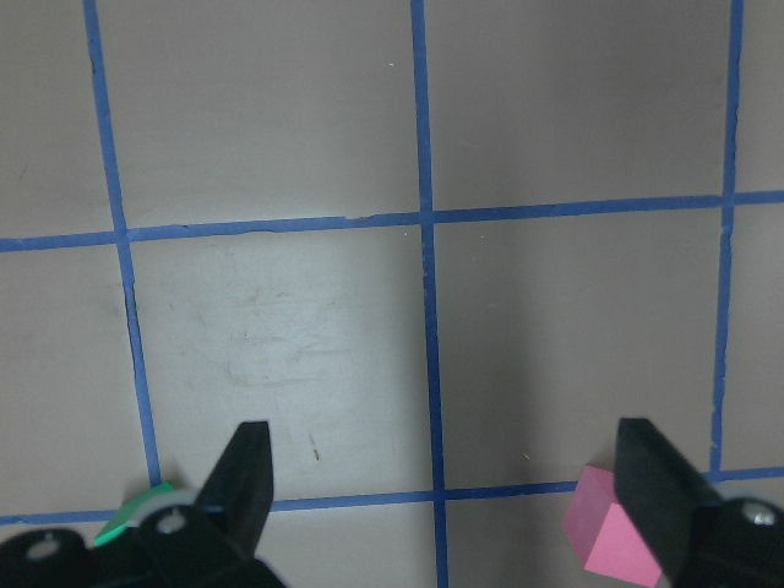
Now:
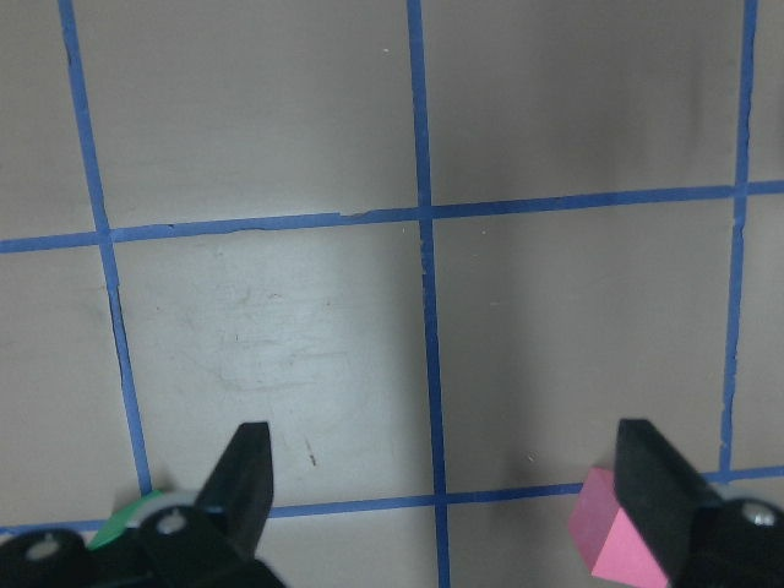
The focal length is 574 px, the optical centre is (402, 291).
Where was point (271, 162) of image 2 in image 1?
[281, 167]
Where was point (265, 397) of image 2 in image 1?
[271, 392]
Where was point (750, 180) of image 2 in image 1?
[737, 191]
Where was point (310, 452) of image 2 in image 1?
[314, 447]
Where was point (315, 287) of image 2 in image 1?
[321, 287]
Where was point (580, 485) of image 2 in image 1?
[574, 483]
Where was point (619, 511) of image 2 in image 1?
[611, 509]
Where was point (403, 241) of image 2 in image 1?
[405, 244]
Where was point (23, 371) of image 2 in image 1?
[41, 364]
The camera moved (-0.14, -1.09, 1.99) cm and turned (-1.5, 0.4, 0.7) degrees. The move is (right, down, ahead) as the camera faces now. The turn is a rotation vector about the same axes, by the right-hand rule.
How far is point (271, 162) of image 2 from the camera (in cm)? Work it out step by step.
In image 1: (281, 167)
Lens distortion: small
Without the rotation = (281, 167) rotated by (1.5, -0.4, -0.7) degrees = (274, 153)
Disparity in y = 153 − 162 = -9 px, too small to triangulate
Depth ≈ 41.6 cm
